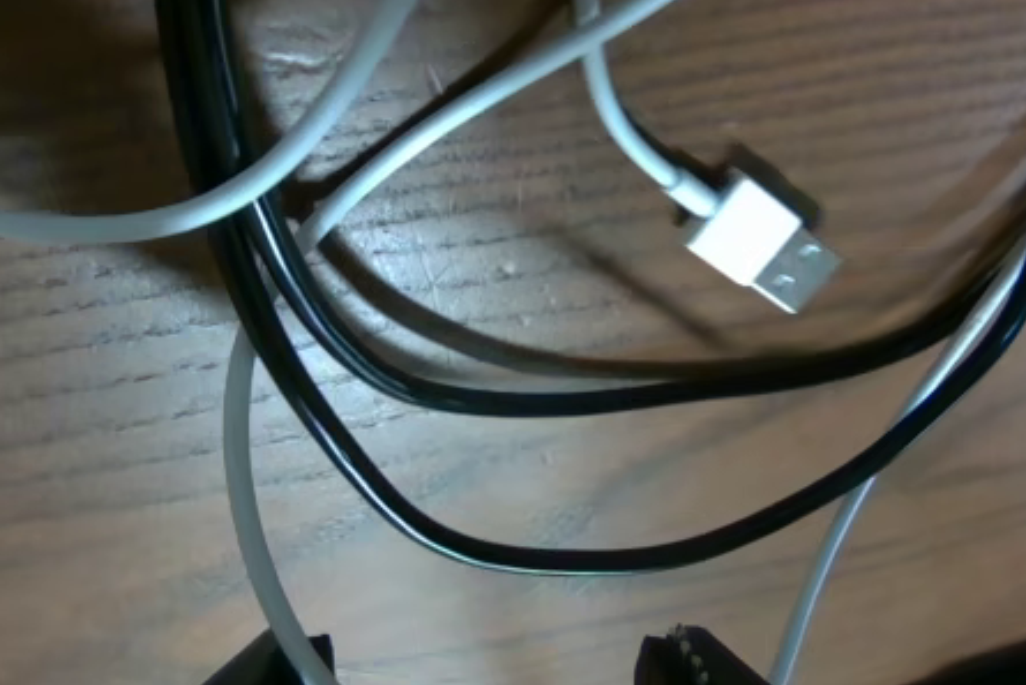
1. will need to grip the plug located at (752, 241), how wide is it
0.014 meters.
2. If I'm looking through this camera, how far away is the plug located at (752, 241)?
0.120 meters.
